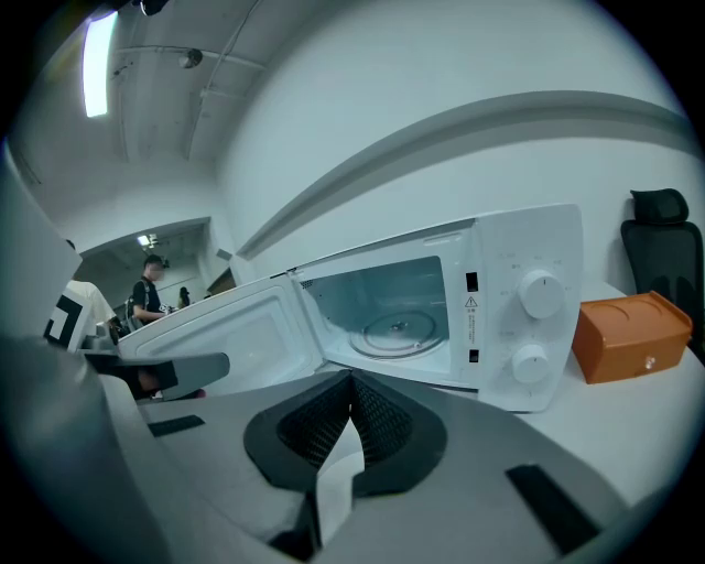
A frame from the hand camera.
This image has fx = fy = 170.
Question: Work out whether the spot at pixel 245,278 or the spot at pixel 429,156 is the more distant one. Answer in a sentence.
Answer: Between the spot at pixel 429,156 and the spot at pixel 245,278, the one that lies farther from the camera is the spot at pixel 245,278.

Question: How far does the spot at pixel 227,247 lie from the point of view of this shot? Answer in a sentence.
Answer: In camera coordinates, the spot at pixel 227,247 has a depth of 203.4 cm.

Question: Could you estimate how far the spot at pixel 280,169 is from the camera? Use a full sentence.
Answer: The distance from the camera to the spot at pixel 280,169 comes out to 108.0 cm.

Question: How far is the spot at pixel 280,169 from the spot at pixel 315,342? Answer in a sentence.
Answer: Measured in 3D, the distance from the spot at pixel 280,169 to the spot at pixel 315,342 is 133.6 cm.

Question: Can you measure the spot at pixel 245,278 to the spot at pixel 227,247? Answer in a sentence.
Answer: The distance of the spot at pixel 245,278 from the spot at pixel 227,247 is about 51.8 cm.

Question: Depth comparison between the spot at pixel 315,342 and the spot at pixel 445,228: which is farther? Answer in a sentence.
Answer: Of the two, the spot at pixel 315,342 and the spot at pixel 445,228, the farther is the spot at pixel 315,342.

